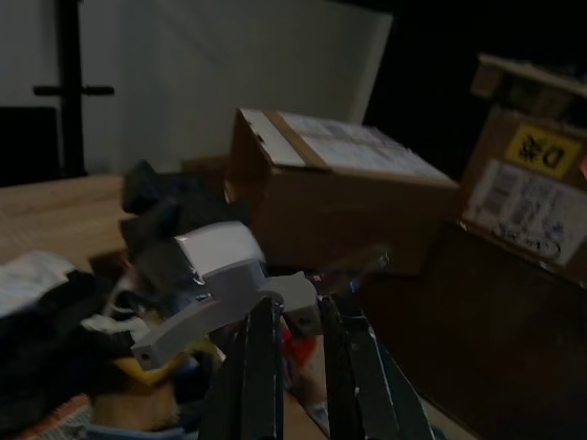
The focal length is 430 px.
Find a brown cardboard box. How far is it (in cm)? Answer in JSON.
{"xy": [522, 199], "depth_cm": 63.2}
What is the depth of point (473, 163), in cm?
67.4
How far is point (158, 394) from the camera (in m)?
0.223
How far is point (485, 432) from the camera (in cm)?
31.8
